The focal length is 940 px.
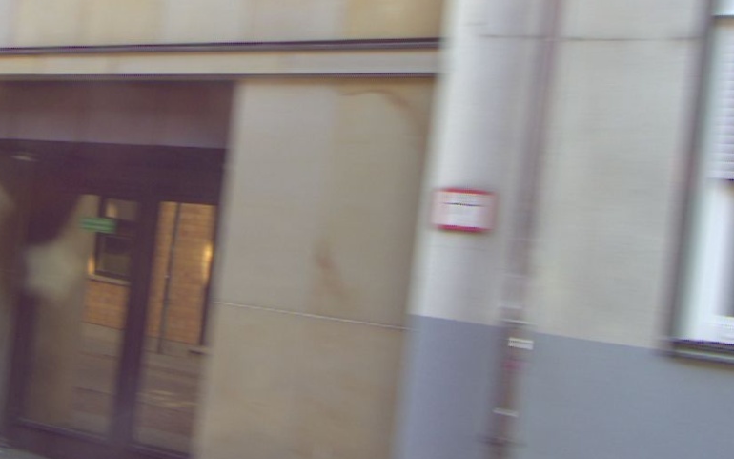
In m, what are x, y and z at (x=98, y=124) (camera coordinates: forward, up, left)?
(5.98, 0.67, 1.74)

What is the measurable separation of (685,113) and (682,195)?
37 centimetres

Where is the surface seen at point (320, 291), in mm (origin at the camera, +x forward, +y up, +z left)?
(5231, -326, 260)

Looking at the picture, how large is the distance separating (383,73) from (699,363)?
2.03 meters

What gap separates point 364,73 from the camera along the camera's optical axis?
17.2 ft

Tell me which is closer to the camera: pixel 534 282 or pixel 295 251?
pixel 534 282

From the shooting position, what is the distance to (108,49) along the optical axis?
232 inches

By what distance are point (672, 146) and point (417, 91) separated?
1.24 metres

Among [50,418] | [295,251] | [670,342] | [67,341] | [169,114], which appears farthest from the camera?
[67,341]

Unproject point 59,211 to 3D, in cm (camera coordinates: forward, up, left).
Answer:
(769, 17, 259)

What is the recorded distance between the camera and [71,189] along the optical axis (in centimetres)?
719

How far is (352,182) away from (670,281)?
1609 millimetres

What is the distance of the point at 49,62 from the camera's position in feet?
19.6

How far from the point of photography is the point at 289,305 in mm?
5293

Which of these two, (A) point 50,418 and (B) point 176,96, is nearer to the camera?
(B) point 176,96

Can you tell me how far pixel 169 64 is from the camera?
5678 millimetres

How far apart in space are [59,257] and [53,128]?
73.3 inches

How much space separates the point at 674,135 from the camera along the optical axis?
4768 mm

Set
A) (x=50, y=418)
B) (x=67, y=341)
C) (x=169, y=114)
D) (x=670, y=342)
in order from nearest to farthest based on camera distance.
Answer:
1. (x=670, y=342)
2. (x=169, y=114)
3. (x=50, y=418)
4. (x=67, y=341)

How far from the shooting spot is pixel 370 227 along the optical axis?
17.0ft

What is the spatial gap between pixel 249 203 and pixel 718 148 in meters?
2.34

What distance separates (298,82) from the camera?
17.8ft

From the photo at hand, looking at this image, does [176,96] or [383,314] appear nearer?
[383,314]
